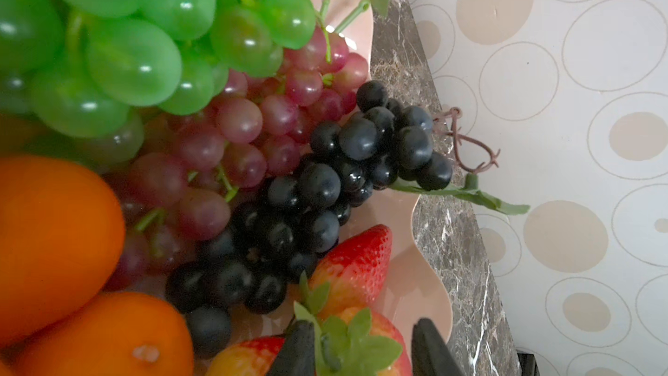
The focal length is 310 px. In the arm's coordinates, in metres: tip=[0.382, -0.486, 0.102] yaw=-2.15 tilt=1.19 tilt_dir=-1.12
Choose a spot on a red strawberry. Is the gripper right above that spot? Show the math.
Red strawberry: pixel (354, 264)
Spot straight below the gripper: (245, 338)
Gap right in the picture ≈ 0.029 m
Gap up in the picture ≈ 0.027 m
Picture right, in the arm's axes = (cos(yaw), sin(yaw)) = (cos(-2.15), sin(-2.15)) = (-0.547, -0.837)
Picture up, in the arm's axes = (-sin(yaw), cos(yaw)) = (0.837, -0.547)
Move = gap right × picture right + gap up × picture up = 0.029 × (-0.547, -0.837) + 0.027 × (0.837, -0.547) = (0.007, -0.039) m
Target = tip + move = (0.382, -0.486) + (0.007, -0.039) = (0.389, -0.525) m
Length of the move = √(0.007² + (-0.039)²) = 0.040 m
Lined up (within 0.02 m)? 0.040 ≥ 0.02, so no
